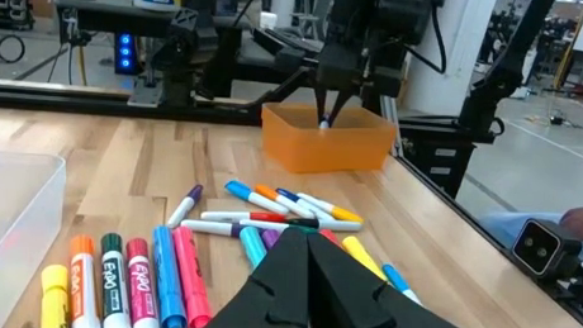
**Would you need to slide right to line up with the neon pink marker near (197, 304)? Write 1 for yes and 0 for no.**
0

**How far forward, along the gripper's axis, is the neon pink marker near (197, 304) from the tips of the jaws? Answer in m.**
0.153 m.

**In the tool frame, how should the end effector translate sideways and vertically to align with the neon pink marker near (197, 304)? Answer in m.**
0.066 m left; 0.135 m down.

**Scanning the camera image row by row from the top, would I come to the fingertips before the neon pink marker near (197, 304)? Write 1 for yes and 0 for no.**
1.

